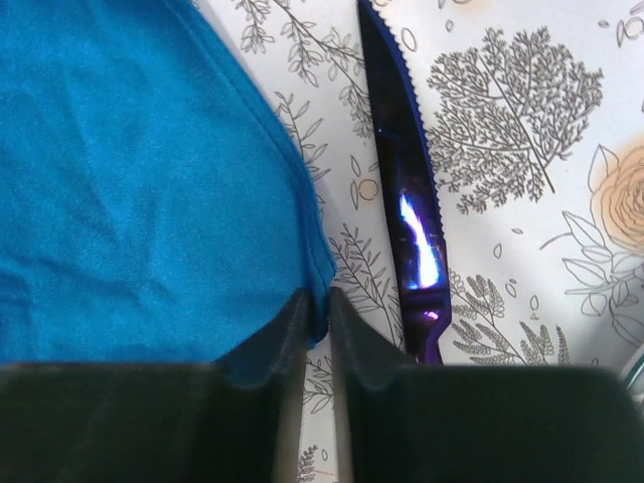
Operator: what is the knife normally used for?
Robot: it's normally used for cutting or slicing food.
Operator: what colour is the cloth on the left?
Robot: the cloth is blue.
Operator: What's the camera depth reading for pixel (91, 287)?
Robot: 0.154 m or so.
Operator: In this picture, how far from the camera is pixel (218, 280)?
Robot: Roughly 0.150 m.
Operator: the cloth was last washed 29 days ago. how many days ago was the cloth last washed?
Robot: 29 days ago
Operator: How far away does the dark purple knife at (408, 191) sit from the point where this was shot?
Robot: Its depth is about 0.140 m.
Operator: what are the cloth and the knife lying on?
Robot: they're lying on a pale surface with a leafy plant print.
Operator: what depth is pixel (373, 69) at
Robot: Around 0.134 m.
